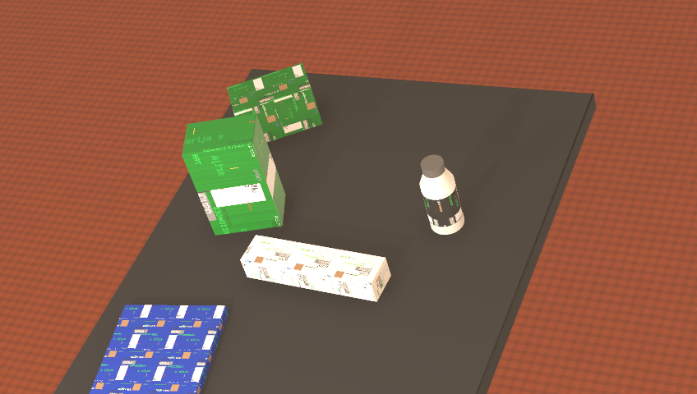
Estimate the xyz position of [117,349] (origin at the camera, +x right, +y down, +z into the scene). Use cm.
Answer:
(-30.1, 19.9, 195.3)

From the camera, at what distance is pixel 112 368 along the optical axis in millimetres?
1930

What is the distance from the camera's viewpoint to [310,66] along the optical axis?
3.416 meters

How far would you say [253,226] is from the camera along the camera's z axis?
206.9cm

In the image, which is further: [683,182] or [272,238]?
[683,182]

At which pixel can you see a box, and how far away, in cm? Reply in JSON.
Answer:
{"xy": [278, 102], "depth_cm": 216.0}

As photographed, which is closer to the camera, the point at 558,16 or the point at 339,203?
the point at 339,203

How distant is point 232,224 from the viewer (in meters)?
2.068

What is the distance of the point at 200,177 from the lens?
6.589 ft

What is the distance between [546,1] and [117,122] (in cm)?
101.2

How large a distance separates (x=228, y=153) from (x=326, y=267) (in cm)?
20.1

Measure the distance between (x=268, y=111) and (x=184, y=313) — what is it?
0.354 m

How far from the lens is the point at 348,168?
2121mm

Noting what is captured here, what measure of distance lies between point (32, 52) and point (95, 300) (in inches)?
36.69

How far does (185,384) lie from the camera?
1.881 metres

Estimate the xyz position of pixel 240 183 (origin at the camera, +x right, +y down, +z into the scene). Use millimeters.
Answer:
(-145, -18, 2013)

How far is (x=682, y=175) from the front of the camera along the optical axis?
2899 mm

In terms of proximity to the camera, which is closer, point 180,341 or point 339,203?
point 180,341
